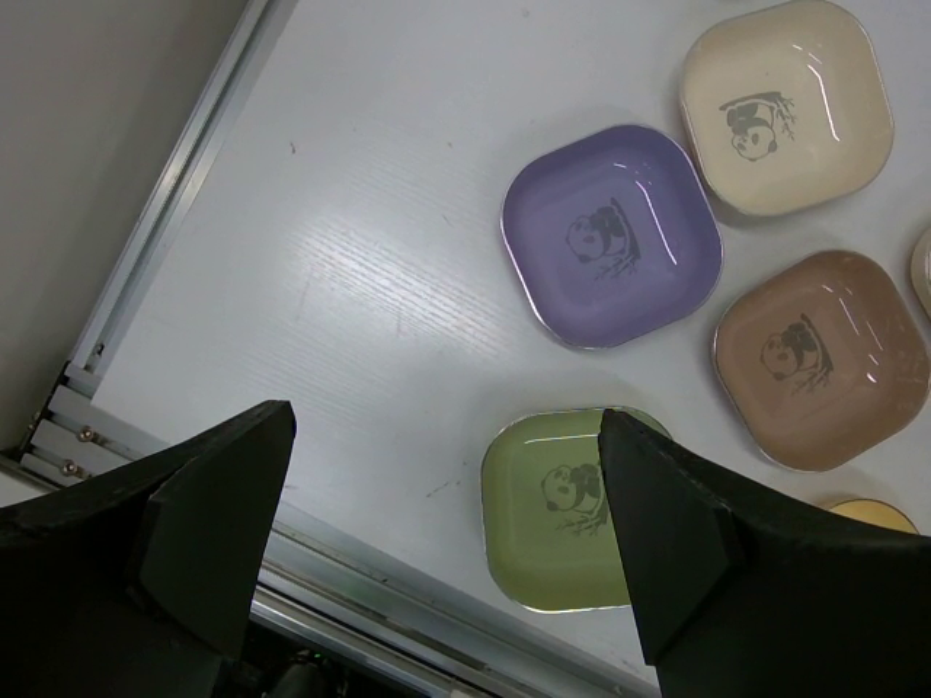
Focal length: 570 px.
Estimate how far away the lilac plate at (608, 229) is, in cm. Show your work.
Actual span ≈ 14.6 cm
Edge pixels: (573, 144), (652, 329)
Span in pixels = sqrt((652 - 573)^2 + (329 - 144)^2) = 201 px
Depth = focal length * actual span / span in pixels = 570 * 14.6 / 201 = 41.4 cm
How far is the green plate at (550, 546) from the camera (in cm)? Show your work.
Actual span ≈ 13.8 cm
Edge pixels: (534, 416), (563, 609)
Span in pixels = sqrt((563 - 534)^2 + (609 - 416)^2) = 195 px
Depth = focal length * actual span / span in pixels = 570 * 13.8 / 195 = 40.3 cm
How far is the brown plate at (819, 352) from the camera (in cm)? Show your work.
Actual span ≈ 14.1 cm
Edge pixels: (775, 276), (872, 445)
Span in pixels = sqrt((872 - 775)^2 + (445 - 276)^2) = 195 px
Depth = focal length * actual span / span in pixels = 570 * 14.1 / 195 = 41.2 cm
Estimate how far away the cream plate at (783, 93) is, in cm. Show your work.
Actual span ≈ 13.9 cm
Edge pixels: (690, 135), (880, 81)
Span in pixels = sqrt((880 - 690)^2 + (135 - 81)^2) = 198 px
Depth = focal length * actual span / span in pixels = 570 * 13.9 / 198 = 40.0 cm
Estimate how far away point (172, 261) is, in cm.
42.3
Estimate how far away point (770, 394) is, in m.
0.43
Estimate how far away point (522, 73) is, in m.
0.43
